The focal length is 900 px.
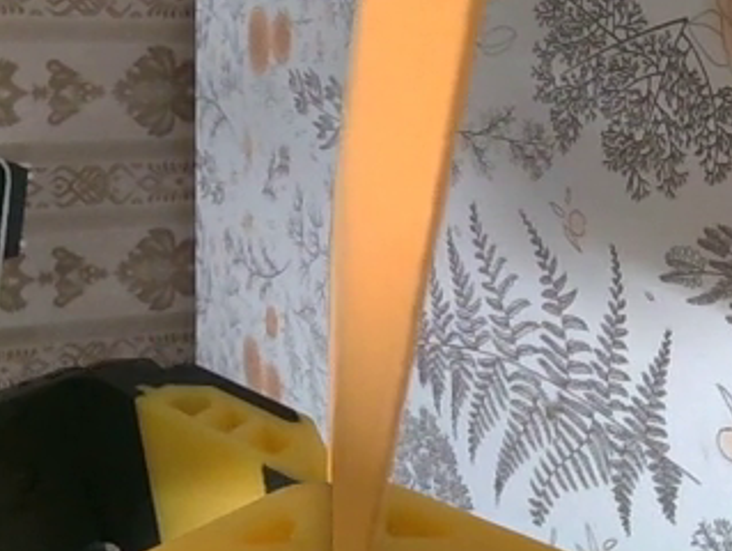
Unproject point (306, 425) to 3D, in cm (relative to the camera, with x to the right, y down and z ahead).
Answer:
(-1.4, 3.4, 21.2)

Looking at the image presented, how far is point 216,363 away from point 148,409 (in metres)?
0.452

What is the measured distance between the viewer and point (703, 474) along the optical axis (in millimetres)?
227

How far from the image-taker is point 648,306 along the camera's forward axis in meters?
0.238

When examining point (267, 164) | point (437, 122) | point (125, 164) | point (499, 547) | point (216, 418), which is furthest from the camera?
point (125, 164)

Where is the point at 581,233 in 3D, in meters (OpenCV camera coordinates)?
(0.061, -0.013, 0.259)

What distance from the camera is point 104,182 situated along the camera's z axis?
670 mm

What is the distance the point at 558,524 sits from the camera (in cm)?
28.6

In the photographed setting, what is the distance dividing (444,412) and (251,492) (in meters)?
0.160

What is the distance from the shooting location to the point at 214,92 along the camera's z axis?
60.0 centimetres

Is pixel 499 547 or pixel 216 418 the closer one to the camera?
pixel 499 547

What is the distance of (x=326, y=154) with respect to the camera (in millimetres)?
427

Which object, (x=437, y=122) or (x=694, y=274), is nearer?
(x=437, y=122)

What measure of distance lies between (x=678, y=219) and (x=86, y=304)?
0.556 meters

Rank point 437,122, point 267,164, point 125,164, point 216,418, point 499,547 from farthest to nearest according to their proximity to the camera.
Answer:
1. point 125,164
2. point 267,164
3. point 216,418
4. point 499,547
5. point 437,122

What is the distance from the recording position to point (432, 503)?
0.086m

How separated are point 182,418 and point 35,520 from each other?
4.4cm

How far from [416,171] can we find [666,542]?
0.210m

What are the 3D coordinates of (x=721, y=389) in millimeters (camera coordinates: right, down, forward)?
(84, 26, 218)

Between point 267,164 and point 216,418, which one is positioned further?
point 267,164

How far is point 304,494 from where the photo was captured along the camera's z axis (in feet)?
0.292

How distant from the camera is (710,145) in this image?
0.693ft

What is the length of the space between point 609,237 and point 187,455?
4.96 inches
